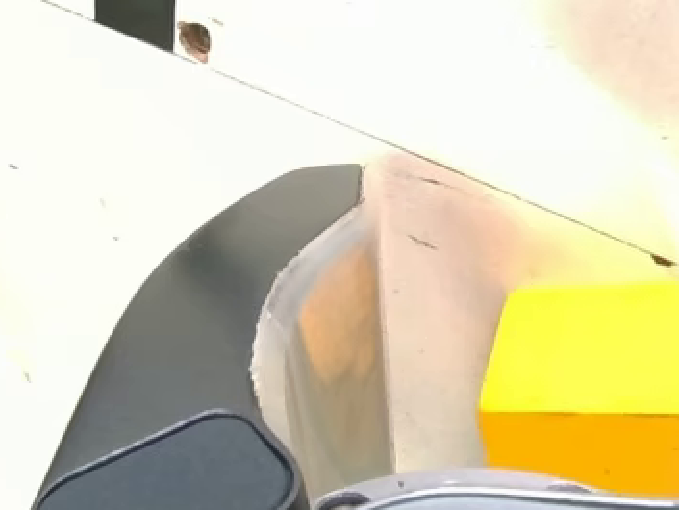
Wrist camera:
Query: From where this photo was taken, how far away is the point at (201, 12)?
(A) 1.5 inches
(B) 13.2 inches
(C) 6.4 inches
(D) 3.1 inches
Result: (C)
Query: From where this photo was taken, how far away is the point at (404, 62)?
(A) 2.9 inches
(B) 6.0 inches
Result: (B)
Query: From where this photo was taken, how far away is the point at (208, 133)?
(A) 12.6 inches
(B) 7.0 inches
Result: (B)
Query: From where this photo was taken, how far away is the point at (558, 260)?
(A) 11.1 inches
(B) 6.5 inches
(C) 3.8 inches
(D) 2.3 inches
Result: (B)
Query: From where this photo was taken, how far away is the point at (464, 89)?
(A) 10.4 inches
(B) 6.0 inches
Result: (B)
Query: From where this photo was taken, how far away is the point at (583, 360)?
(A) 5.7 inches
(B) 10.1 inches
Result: (A)
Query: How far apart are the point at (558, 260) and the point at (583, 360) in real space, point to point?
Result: 1.1 inches
